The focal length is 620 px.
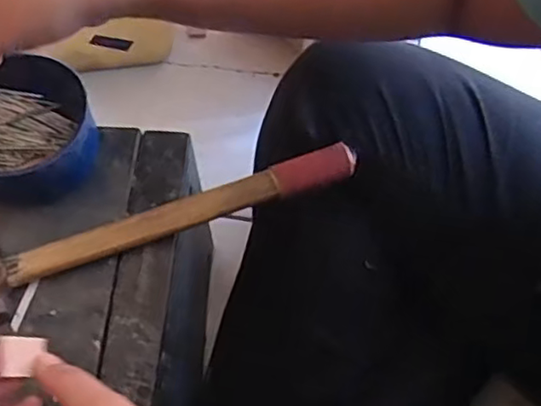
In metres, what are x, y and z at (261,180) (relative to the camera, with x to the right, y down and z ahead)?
(-0.005, -0.014, 0.383)

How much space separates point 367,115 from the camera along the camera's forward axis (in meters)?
0.424

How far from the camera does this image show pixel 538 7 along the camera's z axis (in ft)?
0.991

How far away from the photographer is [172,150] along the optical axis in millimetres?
406

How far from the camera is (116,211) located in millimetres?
391

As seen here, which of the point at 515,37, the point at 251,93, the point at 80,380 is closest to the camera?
the point at 80,380

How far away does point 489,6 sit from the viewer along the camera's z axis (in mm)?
348

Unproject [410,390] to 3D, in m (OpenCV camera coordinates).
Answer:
(0.099, 0.132, 0.435)

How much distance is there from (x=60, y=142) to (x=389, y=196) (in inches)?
8.76

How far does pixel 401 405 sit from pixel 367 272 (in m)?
0.096

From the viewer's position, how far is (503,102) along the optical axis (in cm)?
44.1

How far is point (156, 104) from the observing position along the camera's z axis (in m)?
0.655

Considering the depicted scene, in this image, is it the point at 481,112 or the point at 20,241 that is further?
the point at 481,112

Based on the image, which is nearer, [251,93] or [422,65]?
[422,65]

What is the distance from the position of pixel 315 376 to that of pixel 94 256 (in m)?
0.183

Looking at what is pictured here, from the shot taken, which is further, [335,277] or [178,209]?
[335,277]

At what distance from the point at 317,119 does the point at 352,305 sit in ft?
0.445

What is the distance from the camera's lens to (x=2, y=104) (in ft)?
1.371

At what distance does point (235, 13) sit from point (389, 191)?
6.51 inches

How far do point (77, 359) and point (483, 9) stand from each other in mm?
304

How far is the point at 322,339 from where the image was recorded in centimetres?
44.8

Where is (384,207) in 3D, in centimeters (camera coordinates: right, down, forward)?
(7.9, 0.3, 42.7)

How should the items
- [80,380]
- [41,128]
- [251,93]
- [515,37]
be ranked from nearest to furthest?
[80,380]
[515,37]
[41,128]
[251,93]
